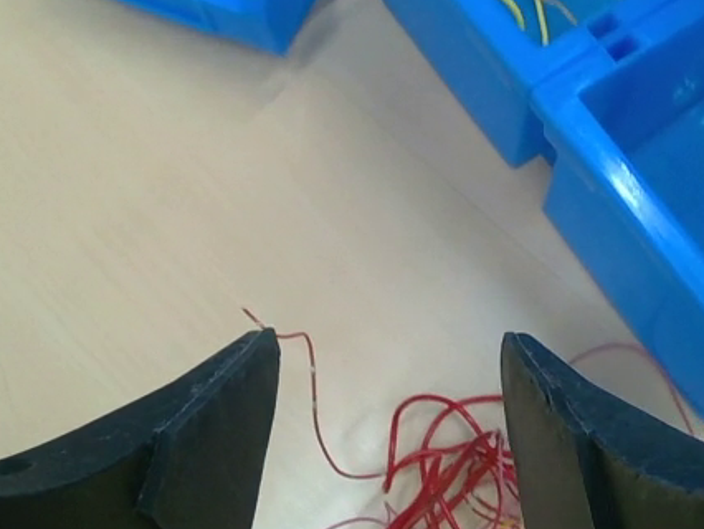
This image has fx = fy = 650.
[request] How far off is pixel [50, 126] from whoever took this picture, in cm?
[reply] around 37.5 cm
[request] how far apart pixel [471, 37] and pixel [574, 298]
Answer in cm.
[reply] around 13.6 cm
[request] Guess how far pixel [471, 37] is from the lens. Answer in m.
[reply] around 0.238 m
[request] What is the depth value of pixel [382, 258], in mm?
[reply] around 325 mm
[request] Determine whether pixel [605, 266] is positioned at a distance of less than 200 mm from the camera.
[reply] no
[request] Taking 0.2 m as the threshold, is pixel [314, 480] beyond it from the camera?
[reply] yes
